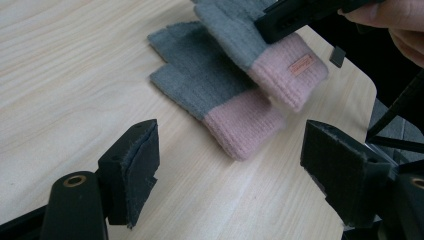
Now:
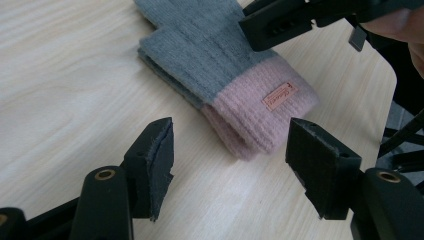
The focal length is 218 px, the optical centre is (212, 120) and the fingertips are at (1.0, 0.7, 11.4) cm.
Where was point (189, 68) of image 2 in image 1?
[186, 95]
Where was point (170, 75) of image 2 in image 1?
[172, 99]
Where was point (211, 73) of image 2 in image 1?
[203, 99]
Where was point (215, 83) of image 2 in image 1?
[206, 105]
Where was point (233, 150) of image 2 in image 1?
[230, 152]
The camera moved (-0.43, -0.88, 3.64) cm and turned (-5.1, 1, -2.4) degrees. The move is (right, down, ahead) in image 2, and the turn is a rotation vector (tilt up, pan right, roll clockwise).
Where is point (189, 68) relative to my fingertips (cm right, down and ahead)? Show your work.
Match in image 1: (186, 95)
Lens distortion: small
With the camera's turn undone = (186, 95) rotated by (5.1, -1, 2.4) degrees = (183, 74)
Parallax in x = 183 − 189 = -6 px, too small to triangulate
Depth ≈ 15.8 cm
Right of the camera = (x − centre x) × depth ÷ focal length = (189 − 212) × 15.8 ÷ 218 = -1.7 cm
Down from the camera = (y − centre y) × depth ÷ focal length = (68 − 120) × 15.8 ÷ 218 = -3.8 cm
Offset = (right, down, depth) − fingertips = (-1.7, -3.8, 15.8) − (1.0, 0.7, 11.4) = (-2.7, -4.5, 4.4) cm
Between the fingers? no
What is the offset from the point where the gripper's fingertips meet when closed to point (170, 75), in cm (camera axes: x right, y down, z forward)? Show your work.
Match in image 1: (172, 99)
Lens distortion: small
With the camera's turn undone = (172, 99) rotated by (5.1, -1, 2.4) degrees = (169, 77)
Parallax in y = 77 − 75 = 2 px, too small to triangulate
Depth ≈ 16.3 cm
Right of the camera = (x − centre x) × depth ÷ focal length = (170 − 212) × 16.3 ÷ 218 = -3.1 cm
Down from the camera = (y − centre y) × depth ÷ focal length = (75 − 120) × 16.3 ÷ 218 = -3.4 cm
Offset = (right, down, depth) − fingertips = (-3.1, -3.4, 16.3) − (1.0, 0.7, 11.4) = (-4.1, -4.1, 4.9) cm
Between the fingers? no
